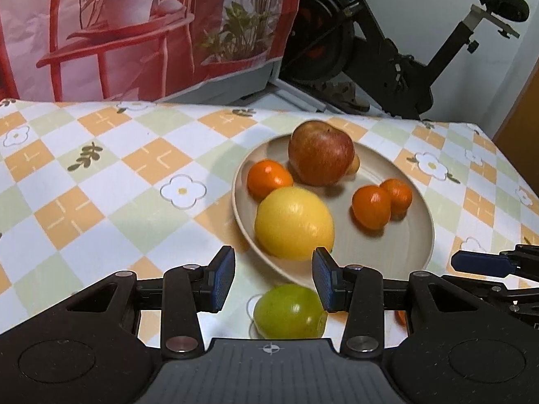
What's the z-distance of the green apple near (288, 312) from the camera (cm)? About 17.5 cm from the camera.
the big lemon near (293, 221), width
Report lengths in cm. It's about 5.9 cm across.
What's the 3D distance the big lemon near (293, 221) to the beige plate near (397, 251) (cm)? Just about 12.2 cm.
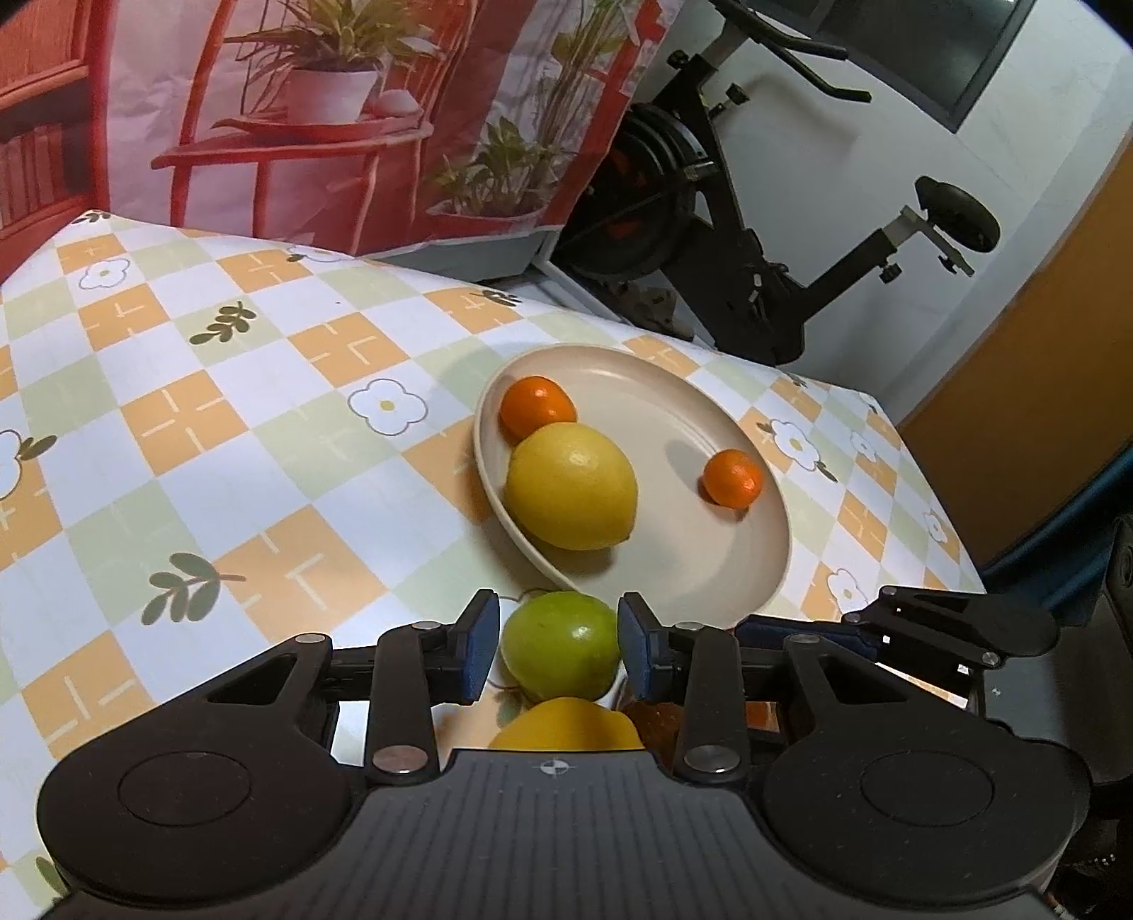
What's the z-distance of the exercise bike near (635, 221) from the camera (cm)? About 118.8 cm from the camera.
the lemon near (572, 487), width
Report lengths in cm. It's about 5.9 cm across.
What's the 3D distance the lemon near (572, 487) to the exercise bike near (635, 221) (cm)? Just about 117.2 cm.
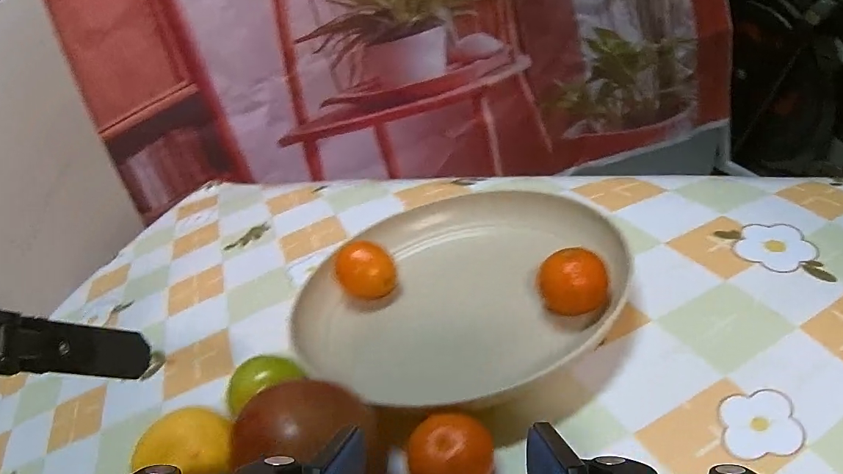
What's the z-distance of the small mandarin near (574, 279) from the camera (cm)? About 27.2 cm from the camera.
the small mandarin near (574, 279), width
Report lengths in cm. It's about 3.6 cm across.
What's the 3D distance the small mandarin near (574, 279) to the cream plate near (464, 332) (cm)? Just about 6.8 cm.
